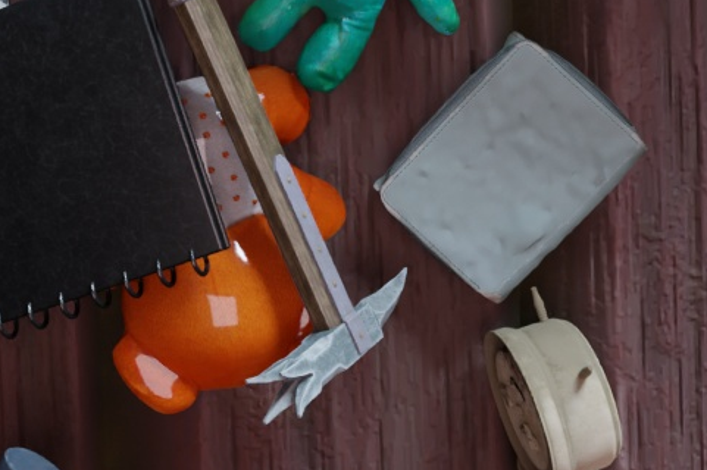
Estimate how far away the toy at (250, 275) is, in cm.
75.4
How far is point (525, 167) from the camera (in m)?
0.74
